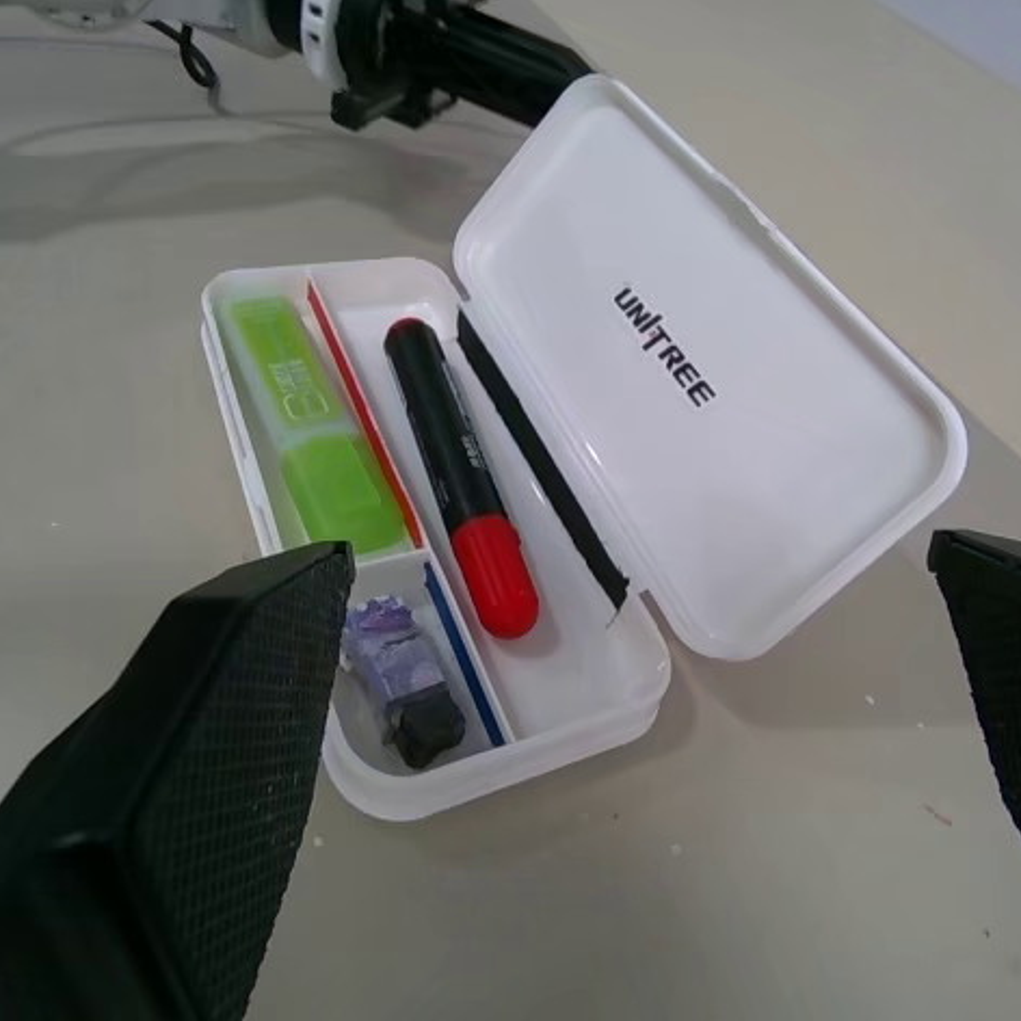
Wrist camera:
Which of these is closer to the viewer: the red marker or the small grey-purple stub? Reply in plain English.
The small grey-purple stub is closer.
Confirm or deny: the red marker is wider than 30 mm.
No.
